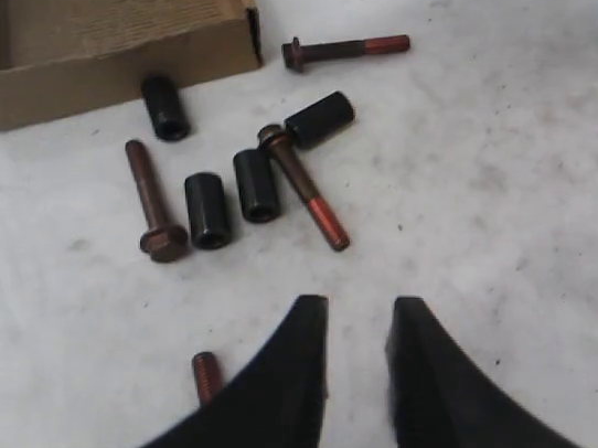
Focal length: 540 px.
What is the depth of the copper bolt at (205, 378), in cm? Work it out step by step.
Real size ≈ 1.0 cm
Edges: (195, 380), (222, 375)
Apparent size = √((222 - 195)² + (380 - 375)²) = 27 px
Distance = focal length × real size / apparent size = 540 × 1.0 / 27 = 20.0 cm
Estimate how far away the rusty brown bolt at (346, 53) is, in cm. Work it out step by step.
Real size ≈ 6.9 cm
Edges: (284, 55), (402, 52)
Apparent size = √((402 - 284)² + (55 - 52)²) = 118 px
Distance = focal length × real size / apparent size = 540 × 6.9 / 118 = 31.6 cm
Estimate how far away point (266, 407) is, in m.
0.074
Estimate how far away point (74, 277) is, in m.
0.243
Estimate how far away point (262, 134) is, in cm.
26.9
